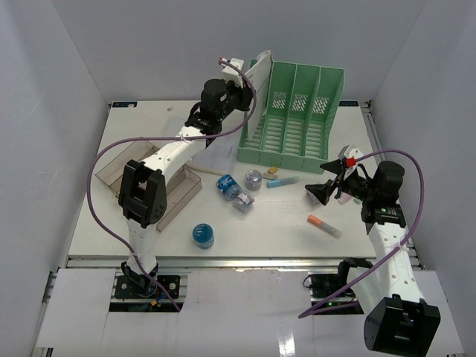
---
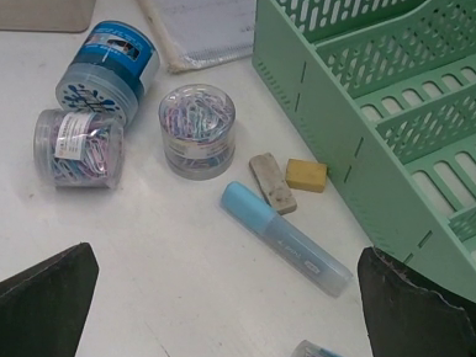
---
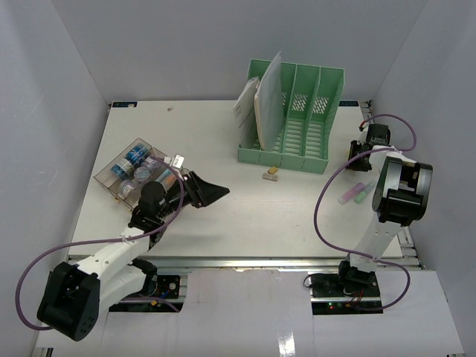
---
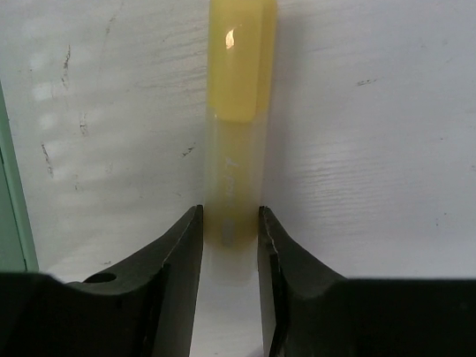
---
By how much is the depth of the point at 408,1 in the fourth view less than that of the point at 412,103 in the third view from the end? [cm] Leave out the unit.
32.8
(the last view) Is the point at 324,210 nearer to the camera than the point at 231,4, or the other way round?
point at 231,4
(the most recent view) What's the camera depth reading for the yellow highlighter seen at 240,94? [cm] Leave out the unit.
12.2
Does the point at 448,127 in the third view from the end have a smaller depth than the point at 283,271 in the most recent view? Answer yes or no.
no
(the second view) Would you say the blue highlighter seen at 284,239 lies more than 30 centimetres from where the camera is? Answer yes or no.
yes
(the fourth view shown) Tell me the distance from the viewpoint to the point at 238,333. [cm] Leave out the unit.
17.5
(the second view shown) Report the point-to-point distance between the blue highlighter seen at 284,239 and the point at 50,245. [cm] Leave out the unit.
17.7
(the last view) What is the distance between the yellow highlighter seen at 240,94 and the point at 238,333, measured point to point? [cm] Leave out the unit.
12.1
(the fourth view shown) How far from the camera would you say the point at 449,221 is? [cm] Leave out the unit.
14.7
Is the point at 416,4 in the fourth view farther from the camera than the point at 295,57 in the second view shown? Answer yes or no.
no
